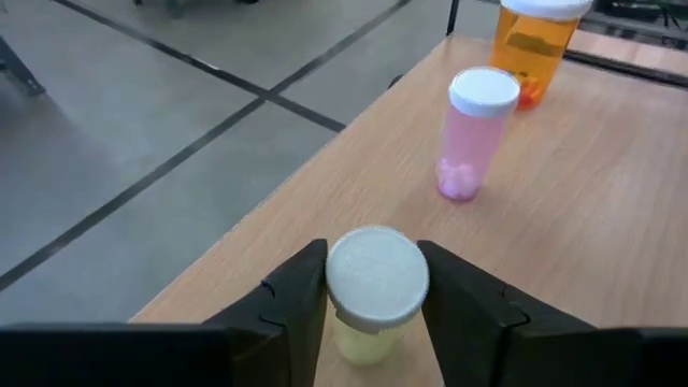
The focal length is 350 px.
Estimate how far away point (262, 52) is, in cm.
223.7
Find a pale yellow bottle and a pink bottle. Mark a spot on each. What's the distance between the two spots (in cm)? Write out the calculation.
Pale yellow bottle: pixel (374, 296), depth ~ 8.5 cm
Pink bottle: pixel (476, 131), depth ~ 14.5 cm
Difference in the image plane ~ 7.0 cm
Depth difference = 14.5 - 8.5 = 6.0 cm
Straight-line distance = sqrt(difference in the image plane**2 + depth difference**2) = sqrt(7.0**2 + 6.0**2) = 9.2 cm
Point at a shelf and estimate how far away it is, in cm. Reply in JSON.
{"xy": [602, 204], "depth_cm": 17.0}
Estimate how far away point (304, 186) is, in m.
0.191
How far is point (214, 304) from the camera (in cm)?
15.0
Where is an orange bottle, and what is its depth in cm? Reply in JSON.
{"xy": [534, 43], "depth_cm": 19.1}
